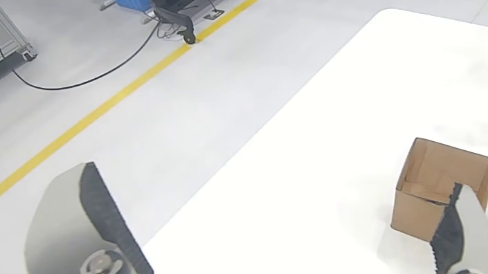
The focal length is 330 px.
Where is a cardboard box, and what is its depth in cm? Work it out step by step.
Location: (434, 167)
Opposite edges: (428, 241), (455, 147)
Apparent size = √((455 − 428)² + (241 − 147)²) = 98 px
Actual size ≈ 11.0 cm
Depth = focal length × actual size / apparent size = 330 × 11.0 / 98 = 37.0 cm
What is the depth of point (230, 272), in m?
0.407
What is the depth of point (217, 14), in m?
2.270
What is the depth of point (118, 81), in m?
1.992
